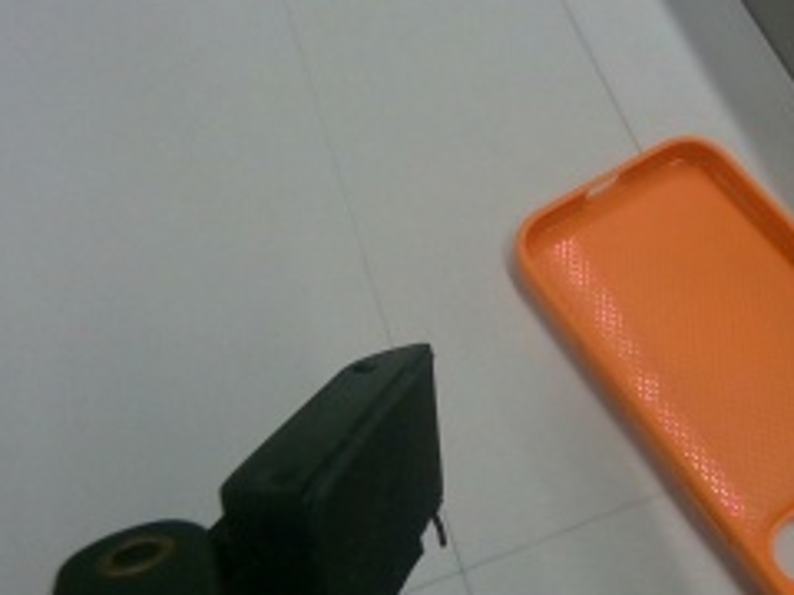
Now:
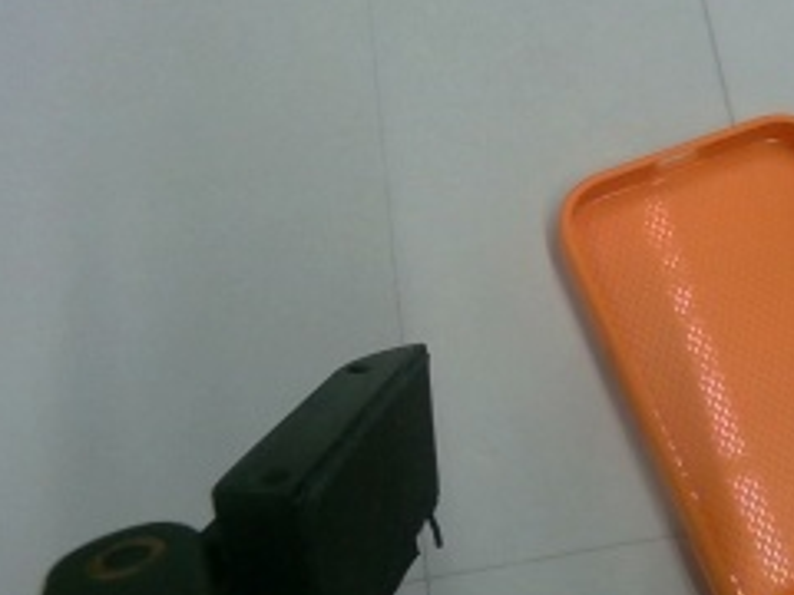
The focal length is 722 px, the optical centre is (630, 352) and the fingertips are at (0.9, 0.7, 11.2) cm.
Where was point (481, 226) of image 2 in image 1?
[449, 271]
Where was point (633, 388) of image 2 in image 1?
[611, 373]
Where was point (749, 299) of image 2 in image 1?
[692, 289]
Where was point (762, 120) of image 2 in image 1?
[665, 144]
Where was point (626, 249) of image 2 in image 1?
[579, 268]
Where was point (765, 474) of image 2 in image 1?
[739, 422]
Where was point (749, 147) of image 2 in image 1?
[659, 169]
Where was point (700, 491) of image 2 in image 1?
[686, 447]
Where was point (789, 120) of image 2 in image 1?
[686, 141]
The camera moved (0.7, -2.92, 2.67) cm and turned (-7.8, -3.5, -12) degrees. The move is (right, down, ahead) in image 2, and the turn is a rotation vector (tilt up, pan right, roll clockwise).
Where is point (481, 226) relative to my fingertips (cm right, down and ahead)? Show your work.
Same point in image 1: (449, 271)
Lens distortion: small
Corrected for the turn = (449, 271) rotated by (7.8, 3.5, 12) degrees = (522, 139)
Parallax in y = 139 - 226 = -87 px
Pixels from centre = 139 - 352 = -213 px
Depth = (focal length × move down - pixels from centre × move ahead) / parallax = (722 × (-2.92) - (-213) × 2.67) / (-87) = (-2108.24 - (-568.71)) / (-87) = -1539.53 / (-87) = 17.7 cm
Right of the camera = (x - centre x) × depth / focal length = (481 - 630) × 17.7 / 722 = -3.7 cm
Down from the camera = (y - centre y) × depth / focal length = (226 - 352) × 17.7 / 722 = -3.1 cm
From the fingertips = (right, down, depth) - fingertips = (-3.7, -3.1, 17.7) - (0.9, 0.7, 11.2) = (-4.6, -3.8, 6.5) cm
Would the fingertips close on that exact spot? no
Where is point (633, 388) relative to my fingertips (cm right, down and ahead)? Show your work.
Same point in image 1: (611, 373)
Lens distortion: small
Corrected for the turn = (611, 373) rotated by (7.8, 3.5, 12) degrees = (661, 275)
Parallax in y = 275 - 388 = -113 px
Pixels from centre = 275 - 352 = -77 px
Depth = (focal length × move down - pixels from centre × move ahead) / parallax = (722 × (-2.92) - (-77) × 2.67) / (-113) = (-2108.24 - (-205.59)) / (-113) = -1902.65 / (-113) = 16.8 cm
Right of the camera = (x - centre x) × depth / focal length = (633 - 630) × 16.8 / 722 = 0.1 cm
Down from the camera = (y - centre y) × depth / focal length = (388 - 352) × 16.8 / 722 = 0.8 cm
From the fingertips = (right, down, depth) - fingertips = (0.1, 0.8, 16.8) - (0.9, 0.7, 11.2) = (-0.8, 0.1, 5.6) cm
Would the fingertips close on that exact spot? no
